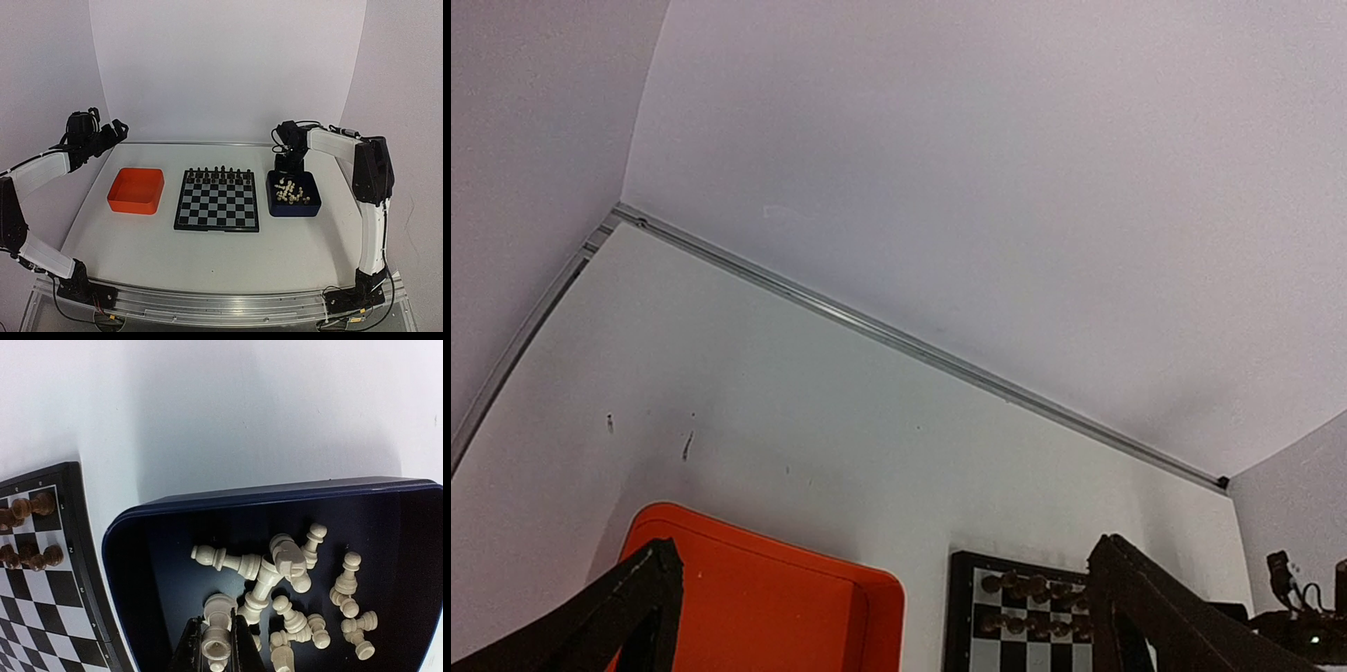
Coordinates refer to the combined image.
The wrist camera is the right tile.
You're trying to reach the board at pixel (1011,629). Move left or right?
right
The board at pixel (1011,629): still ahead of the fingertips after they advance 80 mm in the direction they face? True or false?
true
